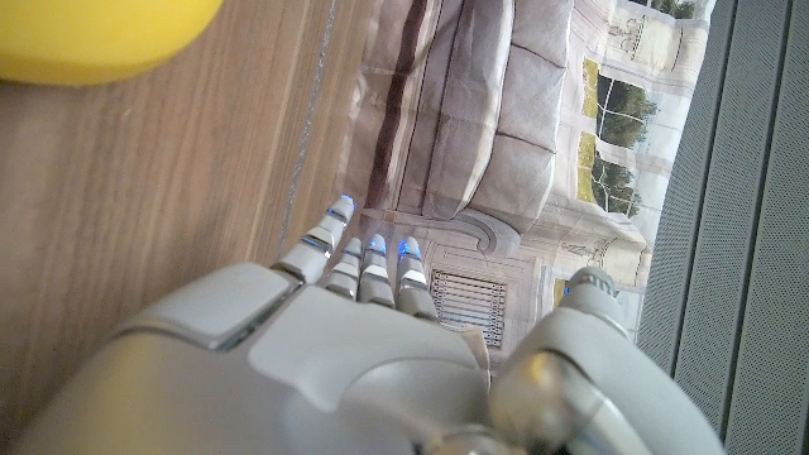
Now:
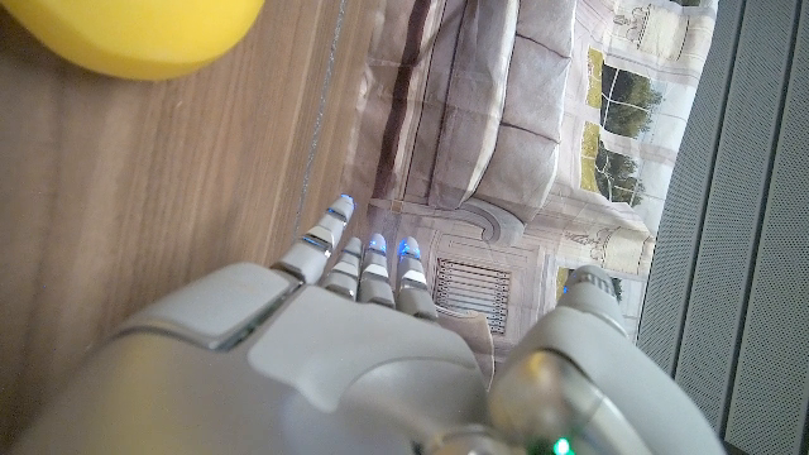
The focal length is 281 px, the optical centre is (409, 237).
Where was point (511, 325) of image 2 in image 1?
[507, 338]
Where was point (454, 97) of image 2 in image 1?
[449, 106]
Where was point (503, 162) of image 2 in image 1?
[499, 172]
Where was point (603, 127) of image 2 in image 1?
[599, 137]
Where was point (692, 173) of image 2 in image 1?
[686, 183]
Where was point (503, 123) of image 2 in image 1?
[499, 132]
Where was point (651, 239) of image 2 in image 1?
[648, 250]
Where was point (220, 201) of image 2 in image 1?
[186, 219]
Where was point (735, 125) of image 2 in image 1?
[727, 136]
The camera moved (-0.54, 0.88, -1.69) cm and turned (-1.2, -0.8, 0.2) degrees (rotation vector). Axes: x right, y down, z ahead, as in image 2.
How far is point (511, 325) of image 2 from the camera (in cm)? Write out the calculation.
Match in image 1: (507, 338)
Lens distortion: small
Without the rotation = (507, 338) rotated by (1.2, 0.8, -0.2) degrees = (511, 332)
Parallax in y = 332 - 325 = 7 px, too small to triangulate
Estimated depth: about 65.9 cm
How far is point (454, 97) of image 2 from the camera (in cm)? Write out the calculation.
Match in image 1: (449, 106)
Lens distortion: small, but non-square pixels can throw off triangulation
Estimated depth: about 58.3 cm
